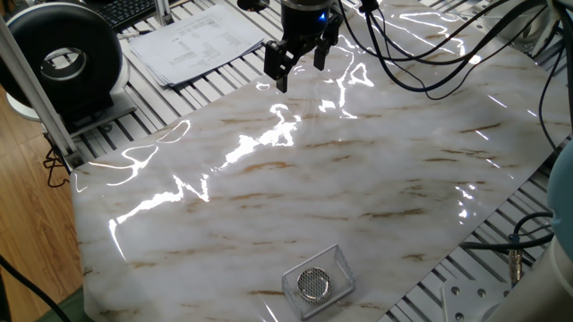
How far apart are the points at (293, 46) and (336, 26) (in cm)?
9.6
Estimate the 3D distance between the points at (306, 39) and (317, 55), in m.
0.08
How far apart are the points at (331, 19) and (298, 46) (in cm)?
8.0
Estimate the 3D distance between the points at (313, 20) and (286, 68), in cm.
9.6
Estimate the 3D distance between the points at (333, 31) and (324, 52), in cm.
4.2
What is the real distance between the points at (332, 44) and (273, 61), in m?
0.14
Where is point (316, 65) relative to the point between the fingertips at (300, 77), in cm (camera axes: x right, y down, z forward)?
3.0, -2.5, 1.8
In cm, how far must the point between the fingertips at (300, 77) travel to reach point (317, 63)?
4.4
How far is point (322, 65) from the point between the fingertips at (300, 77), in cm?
4.7
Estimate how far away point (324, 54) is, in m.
0.73
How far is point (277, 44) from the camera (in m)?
0.64
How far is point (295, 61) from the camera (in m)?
0.68
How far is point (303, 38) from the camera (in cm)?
66.3
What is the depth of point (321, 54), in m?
0.73
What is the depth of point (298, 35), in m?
0.65
